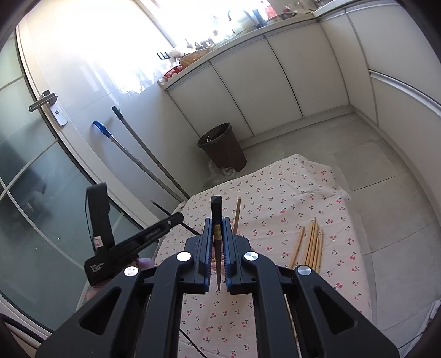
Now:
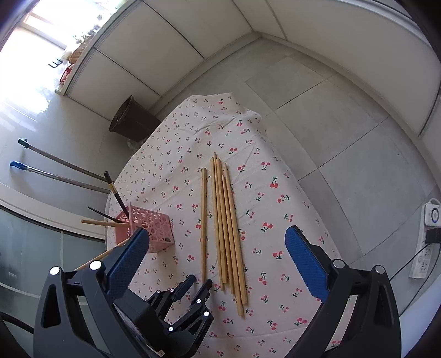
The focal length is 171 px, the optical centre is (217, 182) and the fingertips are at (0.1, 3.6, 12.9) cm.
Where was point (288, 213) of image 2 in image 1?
[355, 280]
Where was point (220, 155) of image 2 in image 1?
[319, 221]
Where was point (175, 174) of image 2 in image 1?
[274, 221]
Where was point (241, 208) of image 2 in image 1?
[324, 268]
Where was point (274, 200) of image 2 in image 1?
[349, 268]
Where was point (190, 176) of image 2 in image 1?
[288, 228]
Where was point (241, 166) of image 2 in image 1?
[333, 236]
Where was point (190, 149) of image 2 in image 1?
[294, 205]
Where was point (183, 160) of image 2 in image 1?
[285, 213]
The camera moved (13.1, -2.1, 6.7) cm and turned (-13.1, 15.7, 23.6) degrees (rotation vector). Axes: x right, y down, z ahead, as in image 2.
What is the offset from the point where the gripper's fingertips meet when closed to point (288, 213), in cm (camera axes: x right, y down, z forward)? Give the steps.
Match in image 1: (355, 280)
Lens distortion: too large to triangulate
Depth ~ 22.0 cm
Right of the camera ~ 9.8 cm
Down from the camera ~ 4.4 cm
From the fingertips = (right, down, depth) - fingertips = (9.8, 4.4, 22.0) - (0.1, 3.6, 12.9) = (9.7, 0.8, 9.1) cm
If I closed now, would that point be between the fingertips? no
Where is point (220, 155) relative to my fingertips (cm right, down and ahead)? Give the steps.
Match in image 1: (319, 221)
Lens distortion: too large to triangulate
Depth ~ 32.7 cm
Right of the camera = (x - centre x) * depth / focal length = (220 - 217) * 32.7 / 171 = 0.6 cm
Down from the camera = (y - centre y) * depth / focal length = (155 - 182) * 32.7 / 171 = -5.2 cm
From the fingertips = (right, down, depth) - fingertips = (0.6, -5.2, 32.7) - (0.1, 3.6, 12.9) = (0.5, -8.8, 19.8) cm
If I closed now, would that point be between the fingertips? no
